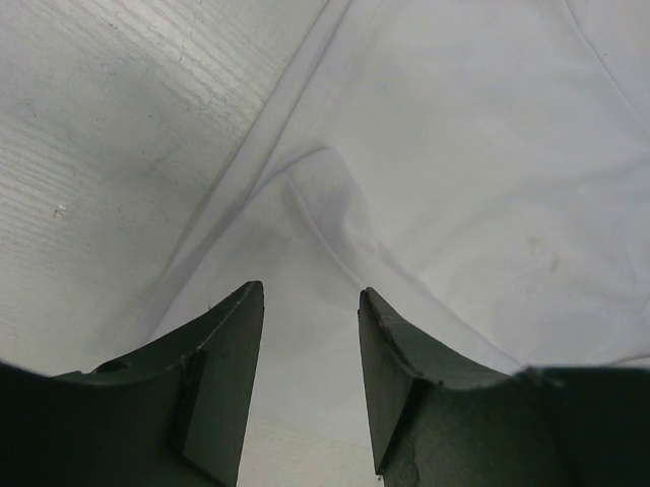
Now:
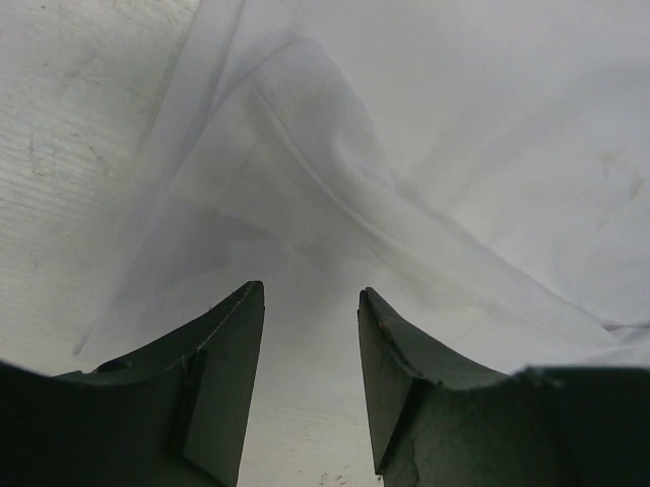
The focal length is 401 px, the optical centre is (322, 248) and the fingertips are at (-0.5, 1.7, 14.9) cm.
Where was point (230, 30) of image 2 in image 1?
[275, 137]
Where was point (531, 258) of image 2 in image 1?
[475, 314]
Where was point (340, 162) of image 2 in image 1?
[343, 234]
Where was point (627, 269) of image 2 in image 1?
[548, 327]
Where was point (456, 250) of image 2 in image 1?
[420, 303]
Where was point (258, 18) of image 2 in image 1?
[296, 131]
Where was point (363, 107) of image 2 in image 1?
[363, 196]
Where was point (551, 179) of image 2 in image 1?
[493, 254]
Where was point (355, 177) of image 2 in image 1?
[353, 244]
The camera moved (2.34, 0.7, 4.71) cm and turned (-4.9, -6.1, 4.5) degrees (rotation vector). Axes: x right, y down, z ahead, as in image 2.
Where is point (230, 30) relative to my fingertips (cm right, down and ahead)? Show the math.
In image 1: (275, 137)
Lens distortion: small
Without the rotation = (275, 137) rotated by (4.9, 6.1, -4.5) degrees = (307, 103)
Disparity in x = 307 - 230 = 77 px
Pixels from centre = 307 - 322 = -15 px
Depth = (focal length · move right - pixels from centre · move ahead) / disparity = (401 · 2.34 - (-15) · 4.71) / 77 = (938.34 - (-70.65)) / 77 = 1008.99 / 77 = 13.1 cm
Right of the camera = (x - centre x) · depth / focal length = (230 - 322) · 13.1 / 401 = -3.0 cm
Down from the camera = (y - centre y) · depth / focal length = (30 - 248) · 13.1 / 401 = -7.1 cm
From the fingertips = (right, down, depth) - fingertips = (-3.0, -7.1, 13.1) - (-0.5, 1.7, 14.9) = (-2.5, -8.8, -1.8) cm
Would closing now pinch that exact spot? no
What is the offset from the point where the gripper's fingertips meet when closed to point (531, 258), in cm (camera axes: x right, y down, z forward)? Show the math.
In image 1: (475, 314)
Lens distortion: small
Without the rotation = (475, 314) rotated by (4.9, 6.1, -4.5) degrees = (528, 267)
Disparity in y = 267 - 258 = 9 px, too small to triangulate
Depth by eye ≈ 22.6 cm
Right of the camera = (x - centre x) · depth / focal length = (531 - 322) · 22.6 / 401 = 11.8 cm
Down from the camera = (y - centre y) · depth / focal length = (258 - 248) · 22.6 / 401 = 0.6 cm
From the fingertips = (right, down, depth) - fingertips = (11.8, 0.6, 22.6) - (-0.5, 1.7, 14.9) = (12.3, -1.1, 7.7) cm
Would closing now pinch that exact spot? no
